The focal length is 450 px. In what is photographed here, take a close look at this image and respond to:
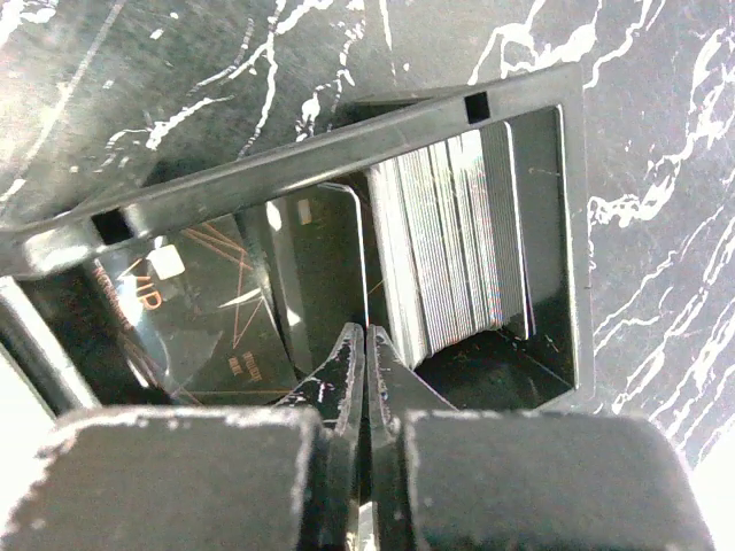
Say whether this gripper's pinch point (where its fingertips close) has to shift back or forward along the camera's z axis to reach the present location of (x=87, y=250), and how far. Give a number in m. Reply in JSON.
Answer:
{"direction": "back", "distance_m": 0.057}

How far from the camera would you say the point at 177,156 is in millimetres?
162

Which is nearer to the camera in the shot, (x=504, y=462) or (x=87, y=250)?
(x=504, y=462)

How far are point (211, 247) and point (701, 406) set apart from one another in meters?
0.388

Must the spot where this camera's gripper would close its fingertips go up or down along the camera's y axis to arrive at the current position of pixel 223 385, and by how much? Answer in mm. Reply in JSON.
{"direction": "down", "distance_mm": 24}

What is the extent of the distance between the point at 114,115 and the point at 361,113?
8.8cm

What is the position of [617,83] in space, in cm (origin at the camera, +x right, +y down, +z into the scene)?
(12.3, -9.9, 22.2)

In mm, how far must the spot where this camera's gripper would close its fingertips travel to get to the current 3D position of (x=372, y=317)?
20

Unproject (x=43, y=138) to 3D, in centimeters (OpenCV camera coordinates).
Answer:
(-10.8, -4.7, 14.6)

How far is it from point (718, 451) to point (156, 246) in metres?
0.473

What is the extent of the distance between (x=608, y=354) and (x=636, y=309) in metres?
0.034

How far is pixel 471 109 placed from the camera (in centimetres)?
11.7

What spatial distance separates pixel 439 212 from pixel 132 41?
0.117 meters

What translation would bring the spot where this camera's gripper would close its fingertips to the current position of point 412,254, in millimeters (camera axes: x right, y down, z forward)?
(16, -29, 14)

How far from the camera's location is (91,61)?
14.4cm

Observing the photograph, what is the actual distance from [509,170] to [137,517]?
5.79 inches

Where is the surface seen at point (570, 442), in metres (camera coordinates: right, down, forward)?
(0.015, 0.012, 0.033)

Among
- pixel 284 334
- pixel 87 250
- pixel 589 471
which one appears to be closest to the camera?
pixel 589 471

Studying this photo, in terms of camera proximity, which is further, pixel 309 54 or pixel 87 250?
pixel 309 54

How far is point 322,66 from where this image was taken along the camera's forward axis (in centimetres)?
17.0

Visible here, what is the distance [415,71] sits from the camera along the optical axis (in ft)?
0.602

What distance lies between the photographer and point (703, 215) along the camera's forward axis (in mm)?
279

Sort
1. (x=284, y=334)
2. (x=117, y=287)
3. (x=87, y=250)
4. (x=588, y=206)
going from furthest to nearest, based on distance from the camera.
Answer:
(x=588, y=206)
(x=284, y=334)
(x=117, y=287)
(x=87, y=250)

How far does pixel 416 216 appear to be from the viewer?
15.7cm

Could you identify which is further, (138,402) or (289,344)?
(289,344)

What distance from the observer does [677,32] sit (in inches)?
8.88

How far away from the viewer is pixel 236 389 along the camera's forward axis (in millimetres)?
189
